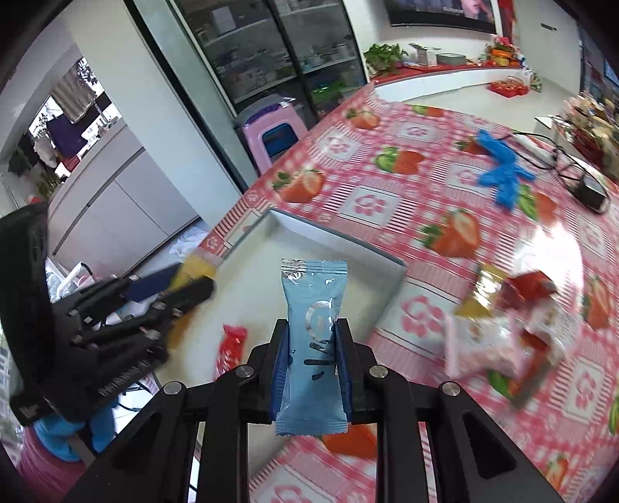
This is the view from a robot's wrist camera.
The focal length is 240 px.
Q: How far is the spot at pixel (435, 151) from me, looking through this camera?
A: 35.2 centimetres
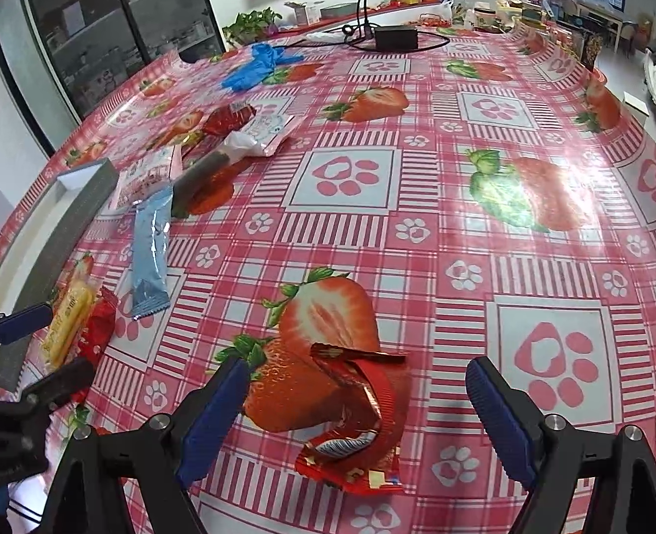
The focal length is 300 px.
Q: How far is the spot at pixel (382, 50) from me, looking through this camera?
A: 37.2 centimetres
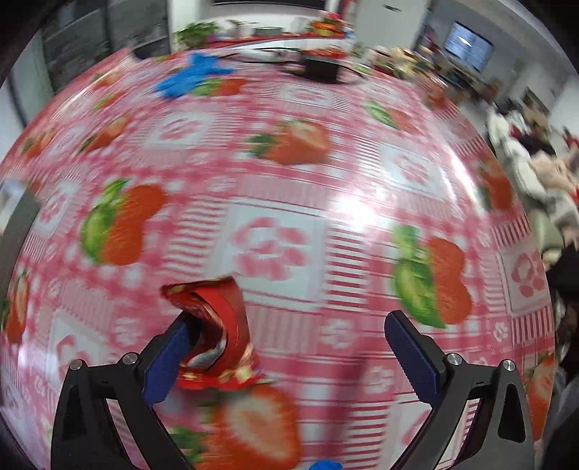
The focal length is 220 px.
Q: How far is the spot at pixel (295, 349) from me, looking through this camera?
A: 11.4 centimetres
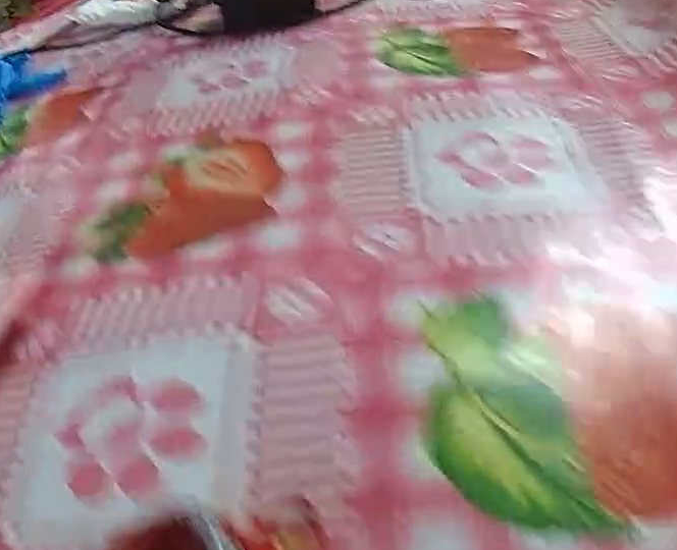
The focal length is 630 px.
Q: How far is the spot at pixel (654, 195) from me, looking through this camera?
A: 22.0 centimetres
